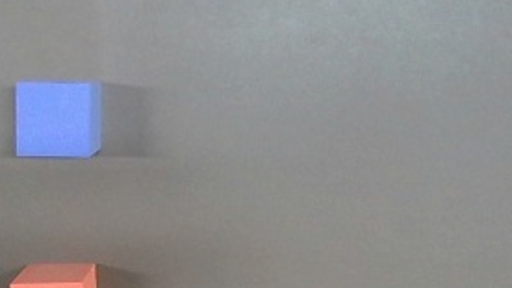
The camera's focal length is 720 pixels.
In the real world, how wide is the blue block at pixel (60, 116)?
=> 68 millimetres
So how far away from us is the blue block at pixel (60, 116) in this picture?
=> 582 millimetres
